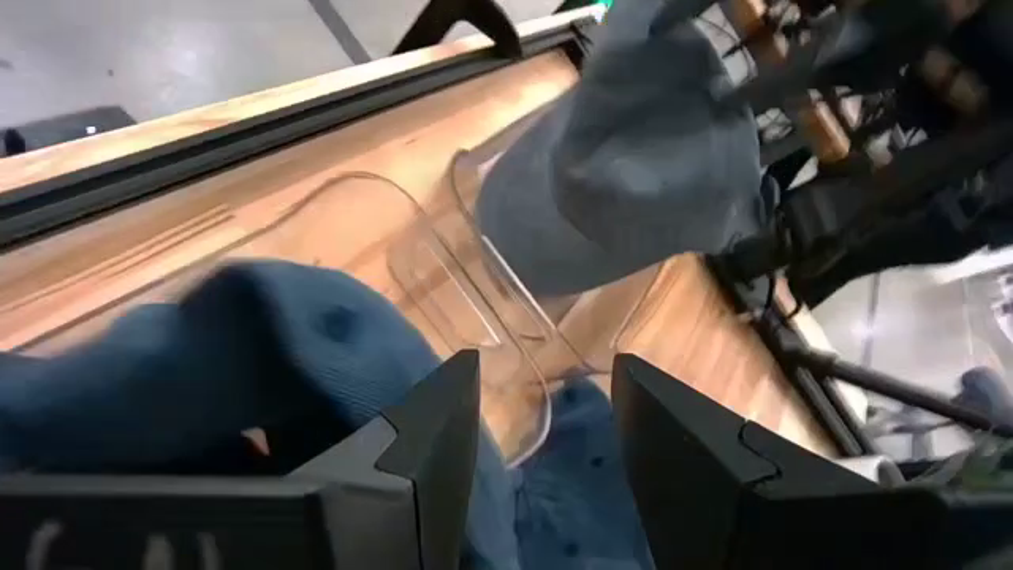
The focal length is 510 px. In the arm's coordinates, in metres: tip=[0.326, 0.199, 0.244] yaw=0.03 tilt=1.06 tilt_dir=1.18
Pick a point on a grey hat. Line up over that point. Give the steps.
Grey hat: pixel (621, 189)
Going straight down, the gripper lands at: (267, 517)
Error right in the picture ≈ 0.148 m
Error up in the picture ≈ 0.208 m
Picture right, in the arm's axes = (cos(yaw), sin(yaw)) = (cos(0.03), sin(0.03)) = (1.000, 0.030)
Picture up, in the arm's axes = (-sin(yaw), cos(yaw)) = (-0.030, 1.000)
Move = error right × picture right + error up × picture up = 0.148 × (1.000, 0.030) + 0.208 × (-0.030, 1.000) = (0.142, 0.212) m
New position = tip + move = (0.326, 0.199) + (0.142, 0.212) = (0.468, 0.411) m
Length of the move = √(0.142² + 0.212²) = 0.255 m
Already lined up (within 0.02 m)? 0.255 ≥ 0.02, so no
